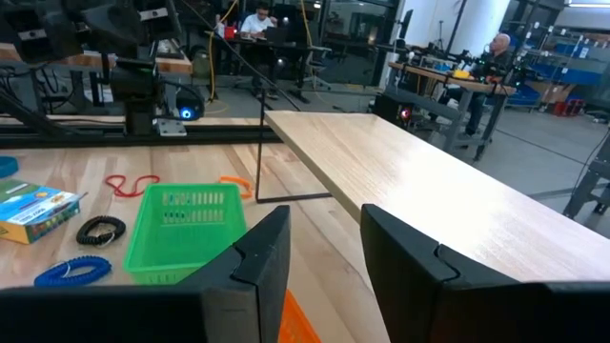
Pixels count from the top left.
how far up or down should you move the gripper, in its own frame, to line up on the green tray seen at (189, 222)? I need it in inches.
Down by 6.2 inches
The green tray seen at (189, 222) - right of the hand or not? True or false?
False
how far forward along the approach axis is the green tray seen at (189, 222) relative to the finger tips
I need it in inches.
10.5 inches
